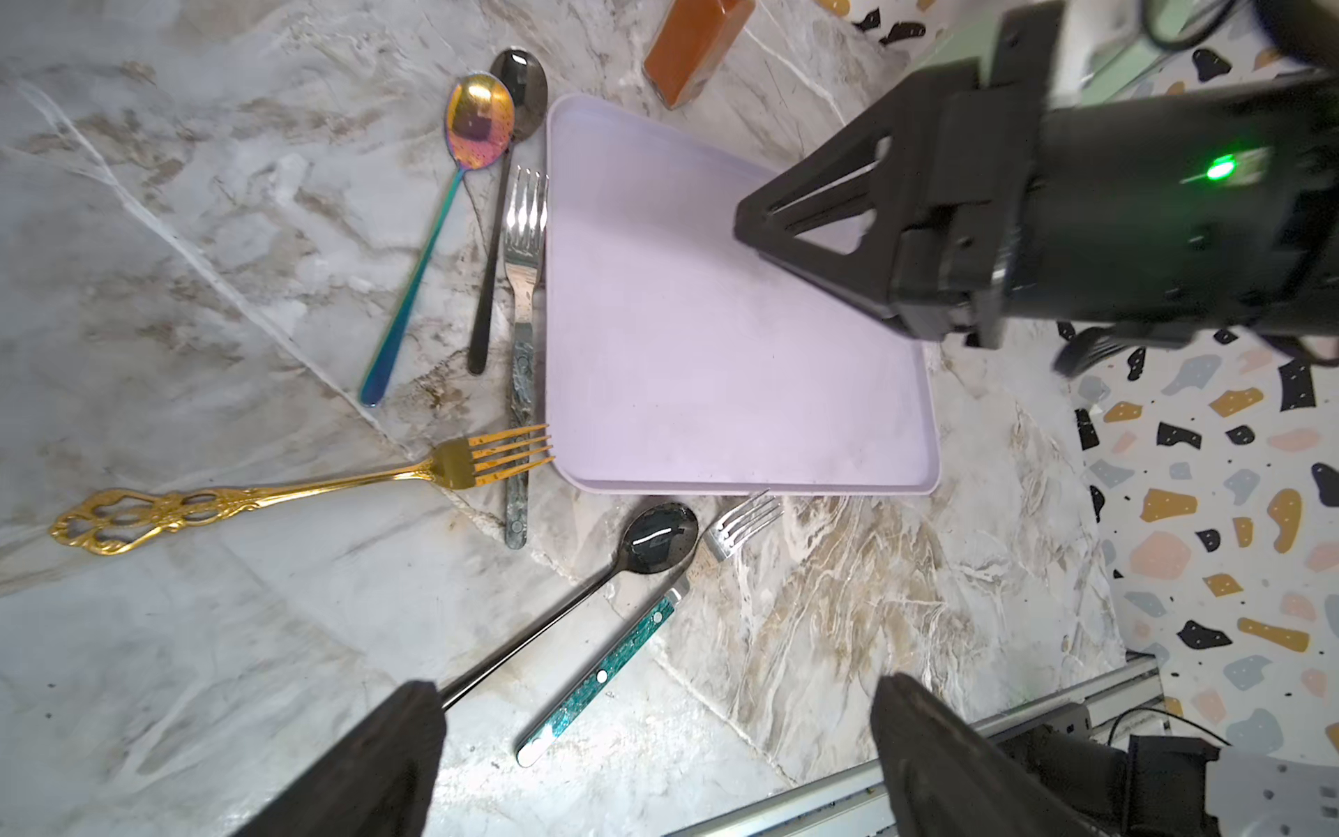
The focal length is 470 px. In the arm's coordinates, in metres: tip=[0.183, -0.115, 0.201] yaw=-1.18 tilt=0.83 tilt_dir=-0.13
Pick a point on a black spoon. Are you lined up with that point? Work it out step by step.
Black spoon: at (657, 542)
Where the gripper would land if lowered vertically: (495, 607)
Gap right in the picture ≈ 0.095 m
Gap up in the picture ≈ 0.033 m
Picture right, in the arm's axes = (cos(yaw), sin(yaw)) = (cos(-1.18), sin(-1.18)) = (0.381, -0.925)
Picture up, in the arm's axes = (-sin(yaw), cos(yaw)) = (0.925, 0.381)
Move = gap right * picture right + gap up * picture up = 0.095 * (0.381, -0.925) + 0.033 * (0.925, 0.381) = (0.067, -0.075) m
Goal = tip + move = (0.183, -0.115) + (0.067, -0.075) = (0.250, -0.190) m
Distance to move = sqrt(0.067^2 + (-0.075)^2) = 0.101 m
Lined up (within 0.02 m)? 0.101 >= 0.02, so no
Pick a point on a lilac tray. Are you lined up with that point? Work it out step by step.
Lilac tray: at (722, 385)
Where the gripper would land if lowered vertically: (495, 607)
Gap right in the picture ≈ 0.154 m
Gap up in the picture ≈ 0.143 m
Picture right, in the arm's axes = (cos(yaw), sin(yaw)) = (cos(-1.18), sin(-1.18)) = (0.381, -0.925)
Picture up, in the arm's axes = (-sin(yaw), cos(yaw)) = (0.925, 0.381)
Move = gap right * picture right + gap up * picture up = 0.154 * (0.381, -0.925) + 0.143 * (0.925, 0.381) = (0.191, -0.088) m
Goal = tip + move = (0.183, -0.115) + (0.191, -0.088) = (0.374, -0.203) m
Distance to move = sqrt(0.191^2 + (-0.088)^2) = 0.210 m
Lined up (within 0.02 m)? 0.210 >= 0.02, so no
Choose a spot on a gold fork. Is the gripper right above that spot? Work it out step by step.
Gold fork: at (118, 518)
Where the gripper would land if lowered vertically: (495, 607)
Gap right in the picture ≈ -0.156 m
Gap up in the picture ≈ 0.042 m
Picture right, in the arm's axes = (cos(yaw), sin(yaw)) = (cos(-1.18), sin(-1.18)) = (0.381, -0.925)
Picture up, in the arm's axes = (-sin(yaw), cos(yaw)) = (0.925, 0.381)
Move = gap right * picture right + gap up * picture up = -0.156 * (0.381, -0.925) + 0.042 * (0.925, 0.381) = (-0.021, 0.160) m
Goal = tip + move = (0.183, -0.115) + (-0.021, 0.160) = (0.162, 0.045) m
Distance to move = sqrt((-0.021)^2 + 0.160^2) = 0.161 m
Lined up (within 0.02 m)? 0.161 >= 0.02, so no
